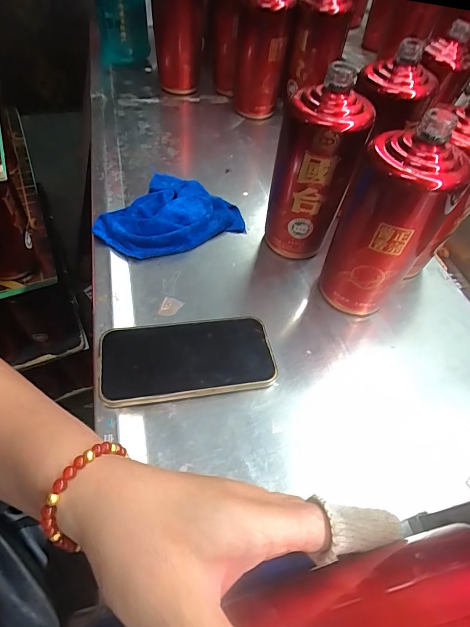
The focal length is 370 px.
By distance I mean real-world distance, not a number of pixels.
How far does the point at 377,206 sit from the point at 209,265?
195 mm

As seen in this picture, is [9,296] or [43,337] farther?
[43,337]

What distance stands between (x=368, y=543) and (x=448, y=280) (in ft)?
1.15

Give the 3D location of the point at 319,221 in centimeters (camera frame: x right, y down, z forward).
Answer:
(9.0, -9.8, 39.2)

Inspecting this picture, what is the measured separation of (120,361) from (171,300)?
9.2 cm

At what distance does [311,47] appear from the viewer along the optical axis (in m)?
0.51

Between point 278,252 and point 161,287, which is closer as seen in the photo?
point 161,287

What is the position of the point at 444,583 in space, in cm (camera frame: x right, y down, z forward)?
(9.3, 11.9, 16.8)

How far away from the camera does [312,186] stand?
0.36 m

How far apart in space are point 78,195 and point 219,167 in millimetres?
872

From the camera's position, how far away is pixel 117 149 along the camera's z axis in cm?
54.1

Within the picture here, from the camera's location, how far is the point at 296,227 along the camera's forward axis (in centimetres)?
40.1

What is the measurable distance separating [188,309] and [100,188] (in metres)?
0.23

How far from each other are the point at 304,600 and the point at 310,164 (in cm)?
31.6

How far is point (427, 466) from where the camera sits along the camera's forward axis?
0.32 meters

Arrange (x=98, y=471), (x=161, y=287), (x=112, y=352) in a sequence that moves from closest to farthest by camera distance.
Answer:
(x=98, y=471), (x=112, y=352), (x=161, y=287)

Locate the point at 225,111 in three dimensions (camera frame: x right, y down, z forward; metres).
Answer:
(-0.016, -0.341, 0.615)

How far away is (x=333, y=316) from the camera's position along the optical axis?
0.41m

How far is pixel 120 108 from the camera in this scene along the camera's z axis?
0.60m

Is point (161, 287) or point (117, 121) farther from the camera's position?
point (117, 121)

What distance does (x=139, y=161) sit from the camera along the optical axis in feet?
1.72

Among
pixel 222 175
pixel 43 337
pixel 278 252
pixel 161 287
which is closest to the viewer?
pixel 161 287

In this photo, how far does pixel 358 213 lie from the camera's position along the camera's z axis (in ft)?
1.09
